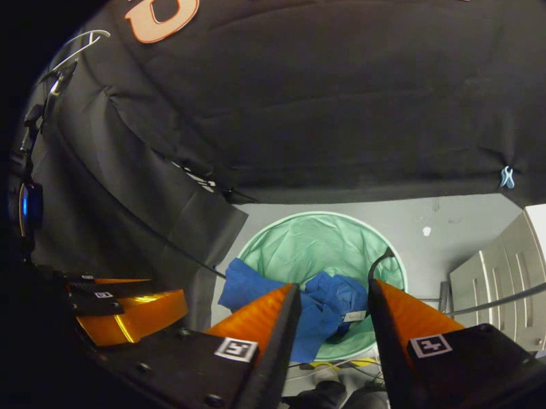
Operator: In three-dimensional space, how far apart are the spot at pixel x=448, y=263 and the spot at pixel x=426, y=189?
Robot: 44.8 centimeters.
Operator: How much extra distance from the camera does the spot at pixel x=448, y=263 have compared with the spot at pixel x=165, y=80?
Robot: 19.7 centimeters.
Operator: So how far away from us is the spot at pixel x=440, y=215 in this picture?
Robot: 89.3 centimeters.
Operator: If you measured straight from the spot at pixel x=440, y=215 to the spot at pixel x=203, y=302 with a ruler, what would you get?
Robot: 142.0 centimeters.
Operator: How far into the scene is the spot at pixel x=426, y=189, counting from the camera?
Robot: 89.7 centimeters.
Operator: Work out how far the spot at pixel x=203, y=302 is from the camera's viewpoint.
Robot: 112.1 centimeters.
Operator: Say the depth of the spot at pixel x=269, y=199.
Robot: 112.0 centimeters.
